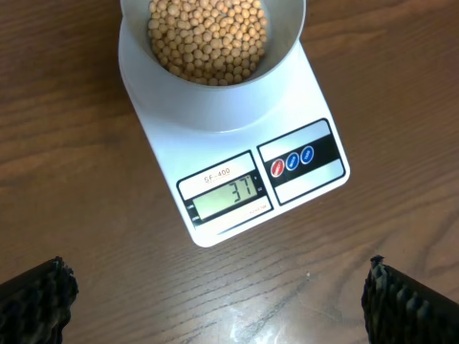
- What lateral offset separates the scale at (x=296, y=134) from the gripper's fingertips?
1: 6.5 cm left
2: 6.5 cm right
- 2
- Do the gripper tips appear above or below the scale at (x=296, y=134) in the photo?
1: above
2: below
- 2
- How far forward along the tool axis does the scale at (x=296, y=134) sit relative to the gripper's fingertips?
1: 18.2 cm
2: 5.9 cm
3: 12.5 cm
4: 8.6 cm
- 1
